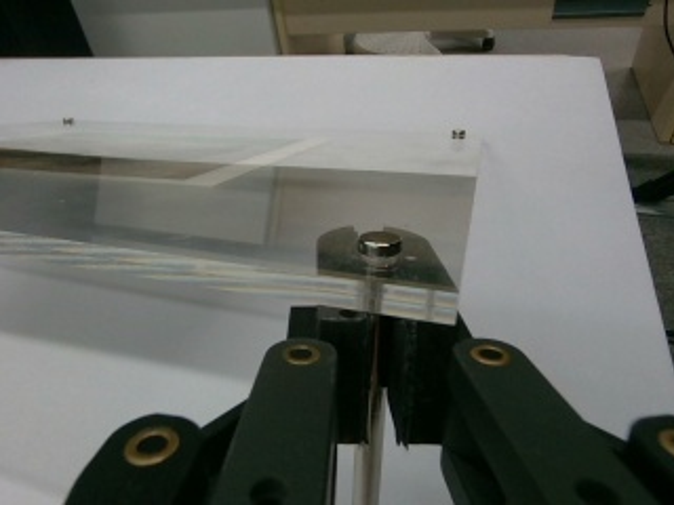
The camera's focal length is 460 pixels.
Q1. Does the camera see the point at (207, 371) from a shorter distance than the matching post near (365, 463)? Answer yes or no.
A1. No

